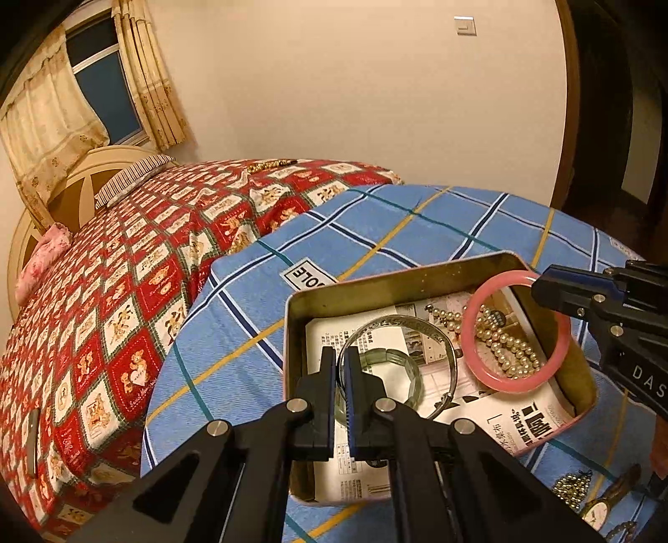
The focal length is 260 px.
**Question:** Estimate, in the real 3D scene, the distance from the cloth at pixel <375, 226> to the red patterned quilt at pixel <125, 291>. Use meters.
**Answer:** 0.411 m.

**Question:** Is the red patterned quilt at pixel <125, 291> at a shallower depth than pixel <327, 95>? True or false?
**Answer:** True.

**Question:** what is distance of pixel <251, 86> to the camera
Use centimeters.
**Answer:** 138.1 cm.

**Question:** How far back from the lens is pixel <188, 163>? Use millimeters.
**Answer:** 1737 mm.

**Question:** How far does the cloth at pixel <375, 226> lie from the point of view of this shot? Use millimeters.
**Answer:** 298 mm.

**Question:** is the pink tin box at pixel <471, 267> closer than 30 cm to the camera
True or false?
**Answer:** True.

